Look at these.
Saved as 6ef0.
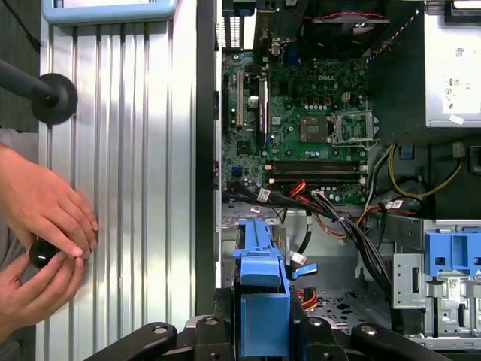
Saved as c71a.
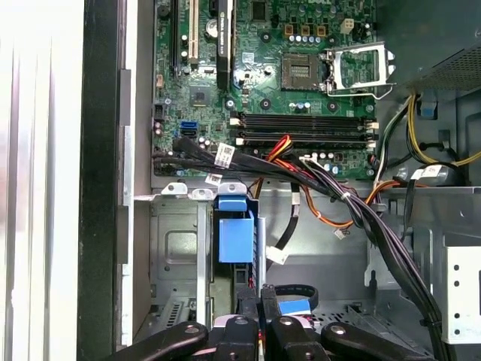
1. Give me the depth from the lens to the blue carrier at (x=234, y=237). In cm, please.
About 17.9 cm.
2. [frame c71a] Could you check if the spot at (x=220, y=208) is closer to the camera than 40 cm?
Yes.
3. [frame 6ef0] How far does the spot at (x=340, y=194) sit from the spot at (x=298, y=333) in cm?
About 38.0 cm.
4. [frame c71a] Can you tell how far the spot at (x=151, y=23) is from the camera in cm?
About 31.0 cm.
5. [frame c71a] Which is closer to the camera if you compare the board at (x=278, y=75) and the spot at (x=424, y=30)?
The spot at (x=424, y=30).
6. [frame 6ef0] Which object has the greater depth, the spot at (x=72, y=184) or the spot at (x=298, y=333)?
The spot at (x=72, y=184).
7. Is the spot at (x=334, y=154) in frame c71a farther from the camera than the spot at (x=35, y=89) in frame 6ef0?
No.
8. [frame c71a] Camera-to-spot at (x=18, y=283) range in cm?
About 31.8 cm.
